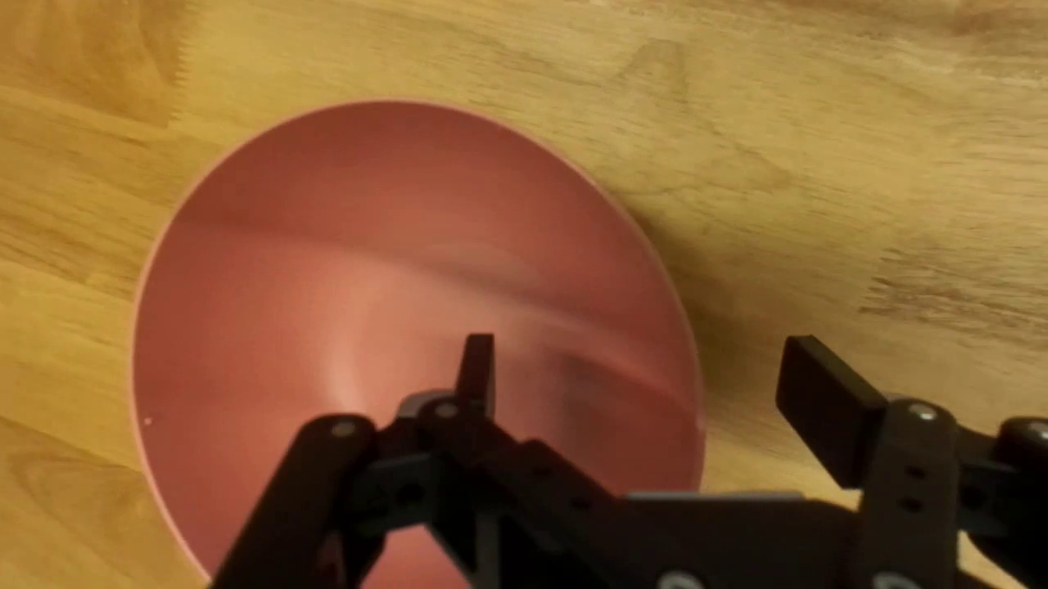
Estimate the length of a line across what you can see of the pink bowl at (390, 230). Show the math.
True span ≈ 16.3 cm
Edge pixels: (133, 365), (663, 270)
Apparent span = √((663 − 133)² + (365 − 270)²) = 538 px
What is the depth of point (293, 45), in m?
0.232
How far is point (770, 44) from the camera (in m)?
0.192
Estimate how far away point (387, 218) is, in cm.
22.0
